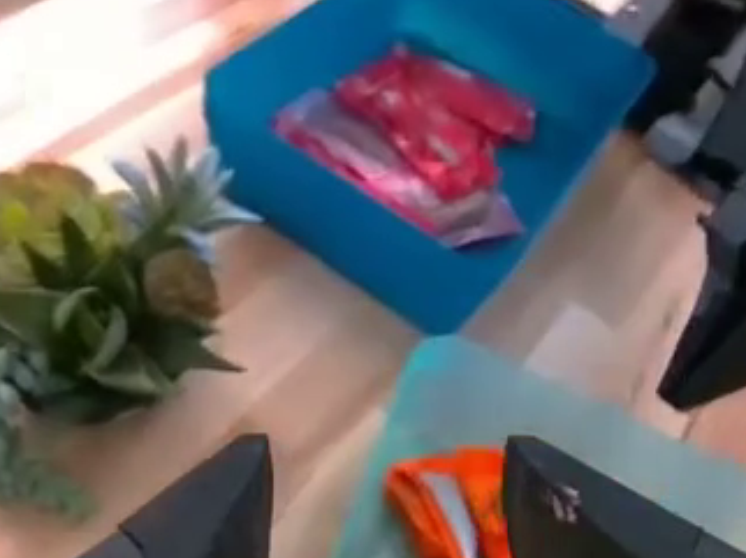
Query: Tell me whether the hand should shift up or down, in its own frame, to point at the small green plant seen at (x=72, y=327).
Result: down
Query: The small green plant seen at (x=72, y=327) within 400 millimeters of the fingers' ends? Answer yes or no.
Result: yes
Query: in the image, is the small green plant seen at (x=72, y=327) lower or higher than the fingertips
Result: higher
